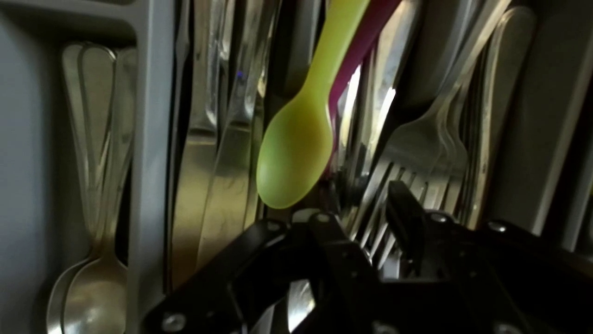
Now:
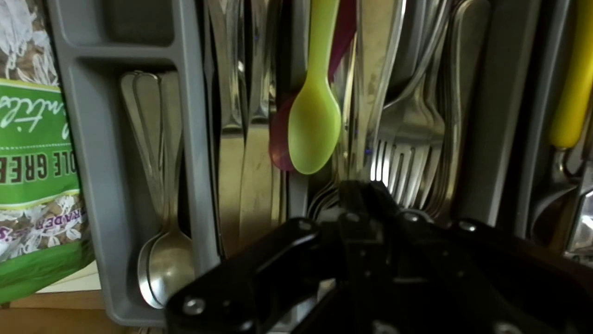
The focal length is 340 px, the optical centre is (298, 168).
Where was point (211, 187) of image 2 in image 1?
[165, 203]
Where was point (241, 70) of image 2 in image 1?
[224, 58]
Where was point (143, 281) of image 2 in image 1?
[54, 327]
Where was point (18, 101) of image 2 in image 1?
out of view
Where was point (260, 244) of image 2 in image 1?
on the gripper
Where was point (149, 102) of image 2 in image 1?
[97, 84]
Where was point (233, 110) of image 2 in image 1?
[208, 107]
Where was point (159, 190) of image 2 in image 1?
[94, 201]
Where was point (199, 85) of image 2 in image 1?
[166, 67]
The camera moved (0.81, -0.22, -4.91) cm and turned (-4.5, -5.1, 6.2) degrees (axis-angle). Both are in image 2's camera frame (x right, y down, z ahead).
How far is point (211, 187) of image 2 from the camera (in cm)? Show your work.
In image 1: (165, 203)
Lens distortion: small
Without the rotation = (165, 203) rotated by (4.5, 5.1, -6.2) degrees = (202, 188)
Disparity in x = 202 - 211 = -9 px, too small to triangulate
Estimated depth ~ 23.2 cm
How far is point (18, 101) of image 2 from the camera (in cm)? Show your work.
In image 1: out of view, so can't triangulate
Estimated depth ~ 16.7 cm
